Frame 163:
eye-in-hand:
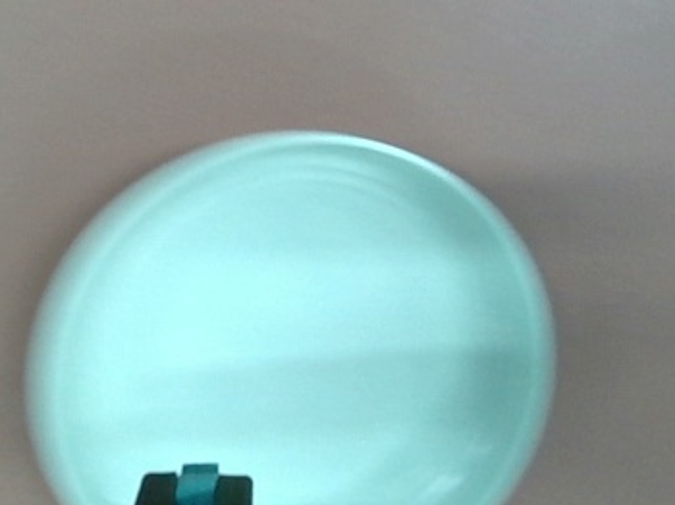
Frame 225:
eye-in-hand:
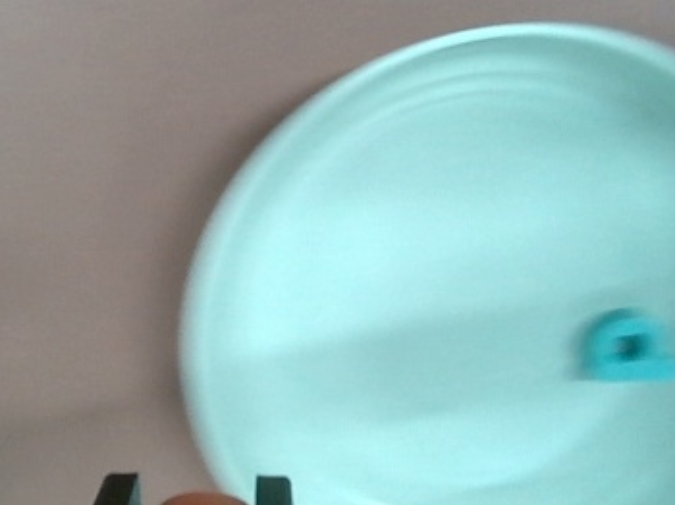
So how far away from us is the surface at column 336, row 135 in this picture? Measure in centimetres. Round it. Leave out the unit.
23
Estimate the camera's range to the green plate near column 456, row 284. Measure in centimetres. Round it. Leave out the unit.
26
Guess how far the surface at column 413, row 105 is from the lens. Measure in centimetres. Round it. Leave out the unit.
24
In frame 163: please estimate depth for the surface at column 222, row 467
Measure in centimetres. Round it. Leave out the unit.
31
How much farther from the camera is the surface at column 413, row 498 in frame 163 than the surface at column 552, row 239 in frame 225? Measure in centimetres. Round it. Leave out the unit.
7
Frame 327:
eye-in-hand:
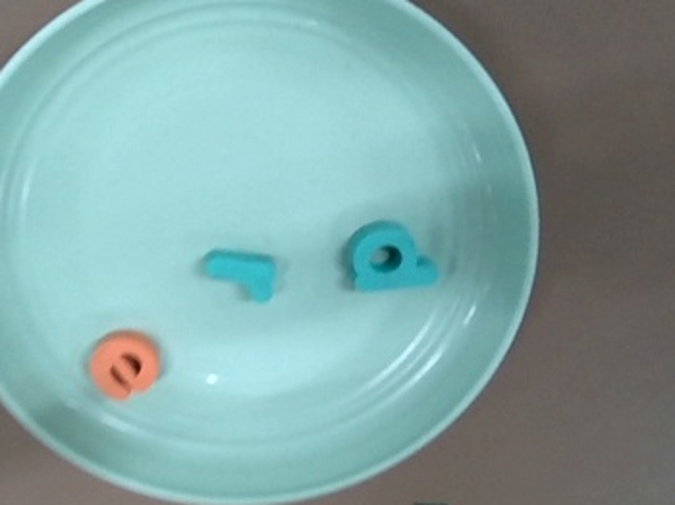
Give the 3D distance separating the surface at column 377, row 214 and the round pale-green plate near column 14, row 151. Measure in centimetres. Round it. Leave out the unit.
13
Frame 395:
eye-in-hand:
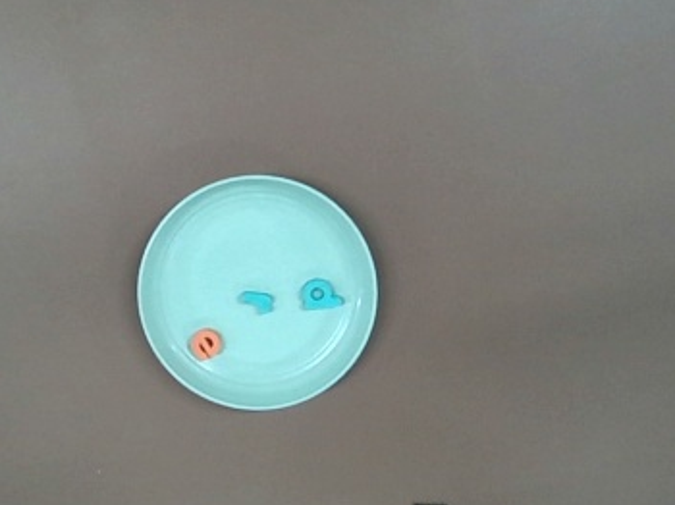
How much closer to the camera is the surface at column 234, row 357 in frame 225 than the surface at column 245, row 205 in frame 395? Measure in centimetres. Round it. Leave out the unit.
38
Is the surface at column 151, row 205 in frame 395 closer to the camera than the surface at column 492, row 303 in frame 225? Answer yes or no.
No.
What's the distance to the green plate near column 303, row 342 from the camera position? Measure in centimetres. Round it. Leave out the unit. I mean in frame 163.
31
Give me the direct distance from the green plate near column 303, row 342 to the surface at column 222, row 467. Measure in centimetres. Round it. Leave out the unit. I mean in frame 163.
6
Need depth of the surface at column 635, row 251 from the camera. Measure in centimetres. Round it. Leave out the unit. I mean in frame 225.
27
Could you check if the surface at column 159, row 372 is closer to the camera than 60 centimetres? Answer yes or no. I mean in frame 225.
Yes.
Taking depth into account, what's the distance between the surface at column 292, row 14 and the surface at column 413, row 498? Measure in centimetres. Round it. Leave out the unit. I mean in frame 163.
21
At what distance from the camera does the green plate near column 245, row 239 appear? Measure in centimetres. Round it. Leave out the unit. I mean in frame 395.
63
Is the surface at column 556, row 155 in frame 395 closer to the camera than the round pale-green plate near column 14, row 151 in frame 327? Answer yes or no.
No.
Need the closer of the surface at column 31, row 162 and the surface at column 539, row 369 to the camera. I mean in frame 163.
surface at column 31, row 162
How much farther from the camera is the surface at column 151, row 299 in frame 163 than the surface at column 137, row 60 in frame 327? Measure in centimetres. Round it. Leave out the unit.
5
